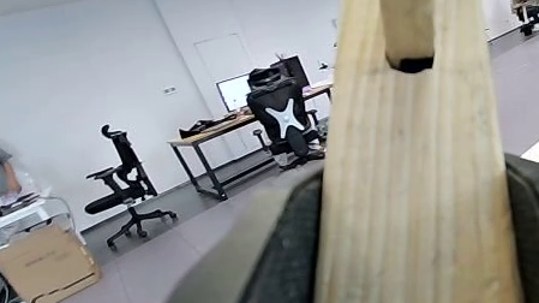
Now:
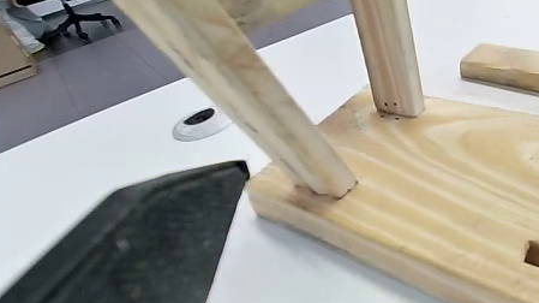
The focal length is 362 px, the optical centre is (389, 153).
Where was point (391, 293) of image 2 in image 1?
out of view
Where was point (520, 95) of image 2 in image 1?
out of view
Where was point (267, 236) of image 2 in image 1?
out of view
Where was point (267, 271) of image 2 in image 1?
out of view
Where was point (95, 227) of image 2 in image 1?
on the gripper
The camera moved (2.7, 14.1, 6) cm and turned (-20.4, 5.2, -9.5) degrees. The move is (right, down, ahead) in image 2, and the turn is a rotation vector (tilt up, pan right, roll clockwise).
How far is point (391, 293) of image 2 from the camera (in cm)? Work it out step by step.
Match in image 1: out of view, so can't triangulate
Estimated depth ≈ 18.8 cm
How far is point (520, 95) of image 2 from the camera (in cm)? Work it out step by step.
Match in image 1: out of view, so can't triangulate
Estimated depth ≈ 32.0 cm
